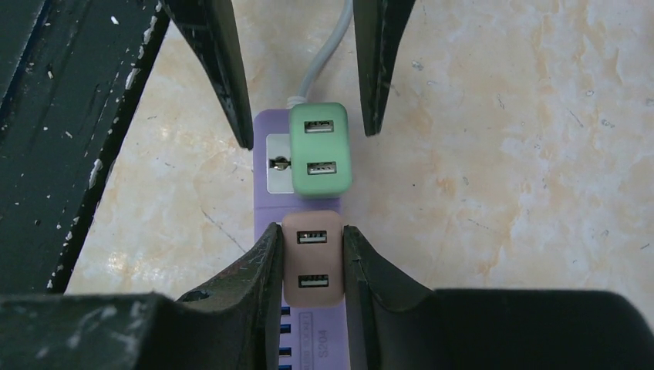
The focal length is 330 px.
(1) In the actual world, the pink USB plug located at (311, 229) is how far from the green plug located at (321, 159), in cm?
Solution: approximately 2.9 cm
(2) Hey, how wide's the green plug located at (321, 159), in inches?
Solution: approximately 1.0 in
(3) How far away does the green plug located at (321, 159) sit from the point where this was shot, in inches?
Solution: approximately 5.5 in
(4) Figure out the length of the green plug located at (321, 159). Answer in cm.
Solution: approximately 4.0 cm
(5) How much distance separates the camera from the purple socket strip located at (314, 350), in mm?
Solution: approximately 180 mm
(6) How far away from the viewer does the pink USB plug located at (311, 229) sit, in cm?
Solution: approximately 13.8 cm
